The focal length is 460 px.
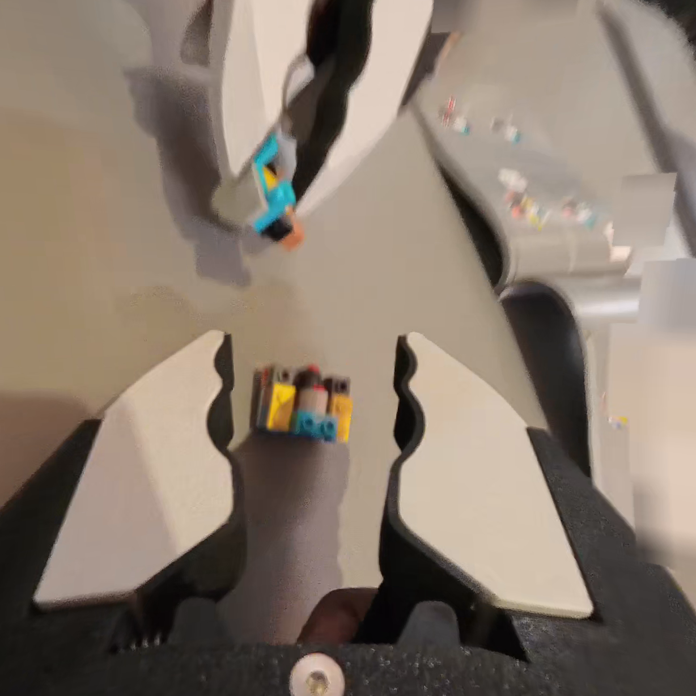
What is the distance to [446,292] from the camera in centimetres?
26.1

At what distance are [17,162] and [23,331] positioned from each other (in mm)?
73

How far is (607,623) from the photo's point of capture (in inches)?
2.43

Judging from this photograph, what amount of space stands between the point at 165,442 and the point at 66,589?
0.029 meters

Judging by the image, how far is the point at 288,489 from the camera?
0.567 feet

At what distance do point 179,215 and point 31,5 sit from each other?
121 millimetres

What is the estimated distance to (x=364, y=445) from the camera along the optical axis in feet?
0.646

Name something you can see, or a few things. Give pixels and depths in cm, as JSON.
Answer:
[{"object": "larger lego assembly", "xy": [302, 410], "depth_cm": 16.2}, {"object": "open instruction booklet", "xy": [538, 174], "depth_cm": 33.8}]

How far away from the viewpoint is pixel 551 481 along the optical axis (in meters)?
0.083

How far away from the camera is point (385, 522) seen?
0.250 ft

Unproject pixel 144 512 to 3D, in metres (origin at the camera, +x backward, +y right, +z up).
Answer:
(-0.070, -0.033, -0.026)

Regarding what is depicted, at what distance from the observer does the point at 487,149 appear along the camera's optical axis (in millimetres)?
327

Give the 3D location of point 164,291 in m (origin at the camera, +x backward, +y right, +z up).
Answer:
(-0.181, -0.075, 0.022)

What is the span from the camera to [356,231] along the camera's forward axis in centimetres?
24.7
